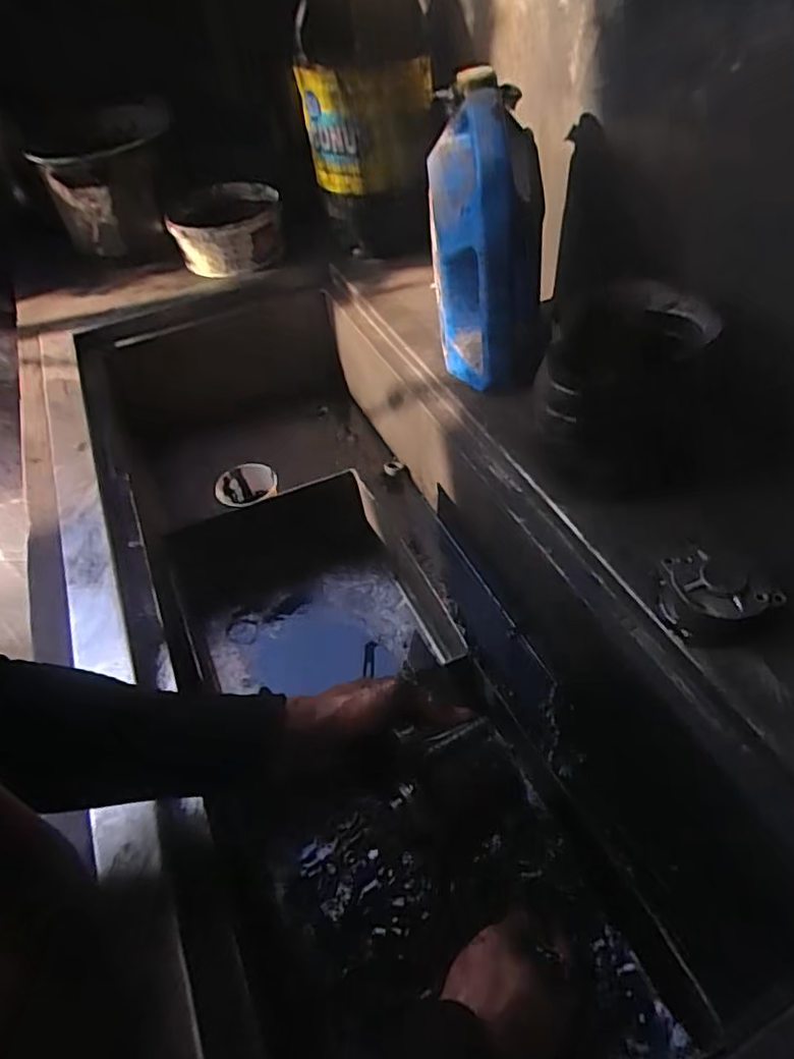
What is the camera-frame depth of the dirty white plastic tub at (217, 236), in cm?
111.0
